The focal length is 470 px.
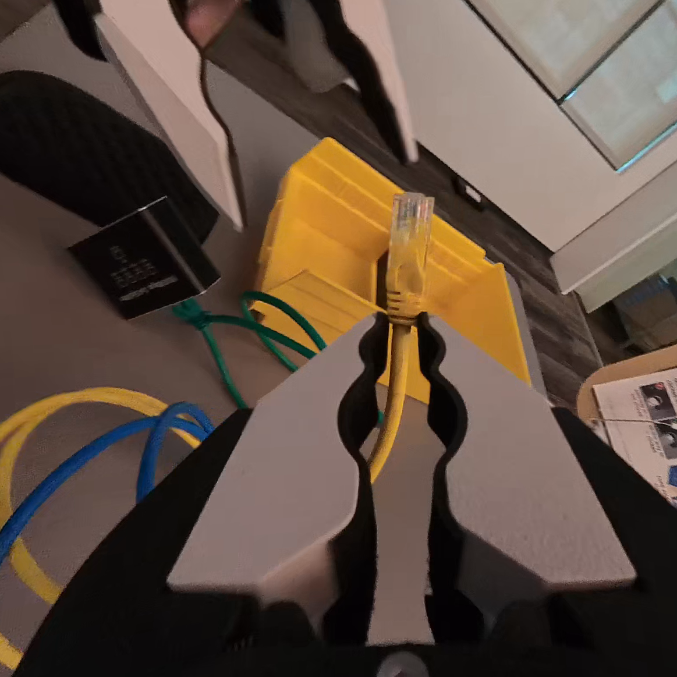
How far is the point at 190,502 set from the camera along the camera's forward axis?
0.261 ft

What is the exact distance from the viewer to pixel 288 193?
507 mm

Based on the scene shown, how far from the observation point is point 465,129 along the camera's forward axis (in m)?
2.902

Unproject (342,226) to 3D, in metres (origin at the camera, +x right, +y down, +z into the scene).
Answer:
(0.011, -0.134, 0.580)

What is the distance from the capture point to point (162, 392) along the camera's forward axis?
0.368m

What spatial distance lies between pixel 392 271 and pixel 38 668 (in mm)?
110

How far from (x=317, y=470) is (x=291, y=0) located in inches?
7.44

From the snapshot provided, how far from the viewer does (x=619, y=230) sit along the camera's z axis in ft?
10.262

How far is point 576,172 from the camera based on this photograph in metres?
3.054

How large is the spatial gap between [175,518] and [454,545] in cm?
4.4

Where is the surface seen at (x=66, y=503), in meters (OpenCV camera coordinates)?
(-0.155, 0.098, 0.299)

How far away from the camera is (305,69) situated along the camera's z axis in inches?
8.49

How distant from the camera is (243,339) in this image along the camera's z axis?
0.436 metres

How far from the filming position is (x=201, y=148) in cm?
15.5

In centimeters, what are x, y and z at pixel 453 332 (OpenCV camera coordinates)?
(3.1, -0.1, 12.0)
